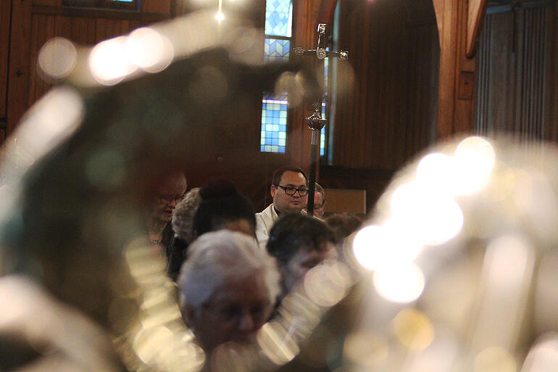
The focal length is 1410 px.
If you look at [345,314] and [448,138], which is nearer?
[345,314]

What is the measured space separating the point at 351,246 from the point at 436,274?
17.8 inches

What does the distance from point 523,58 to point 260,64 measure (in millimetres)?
21472

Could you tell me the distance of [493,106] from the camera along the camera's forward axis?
23145 mm

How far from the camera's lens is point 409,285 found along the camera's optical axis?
147cm

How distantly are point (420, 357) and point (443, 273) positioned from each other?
100 millimetres

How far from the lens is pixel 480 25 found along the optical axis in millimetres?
10437

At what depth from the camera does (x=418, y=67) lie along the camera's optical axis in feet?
76.6

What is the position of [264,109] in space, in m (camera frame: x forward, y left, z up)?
(1.52, 0.02, 0.08)

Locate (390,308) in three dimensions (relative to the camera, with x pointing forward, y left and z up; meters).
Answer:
(1.51, -0.12, -0.13)

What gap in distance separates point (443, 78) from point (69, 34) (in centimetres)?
825

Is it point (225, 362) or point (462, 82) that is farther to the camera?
point (462, 82)

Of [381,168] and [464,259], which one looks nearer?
[464,259]

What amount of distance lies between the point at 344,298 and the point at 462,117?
30.2 ft

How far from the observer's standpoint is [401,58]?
920 inches

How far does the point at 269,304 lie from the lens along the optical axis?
119 inches

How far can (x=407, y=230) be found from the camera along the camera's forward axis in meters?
1.56

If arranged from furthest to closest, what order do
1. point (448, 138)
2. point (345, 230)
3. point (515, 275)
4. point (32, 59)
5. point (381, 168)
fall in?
point (381, 168)
point (32, 59)
point (448, 138)
point (345, 230)
point (515, 275)

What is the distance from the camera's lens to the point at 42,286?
4.20 ft

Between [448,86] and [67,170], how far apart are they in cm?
962

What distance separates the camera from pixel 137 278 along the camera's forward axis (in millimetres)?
1455

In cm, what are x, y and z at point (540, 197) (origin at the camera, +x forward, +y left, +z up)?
(186, -35, -2)

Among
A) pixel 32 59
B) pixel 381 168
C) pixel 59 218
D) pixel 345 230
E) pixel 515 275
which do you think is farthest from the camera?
pixel 381 168
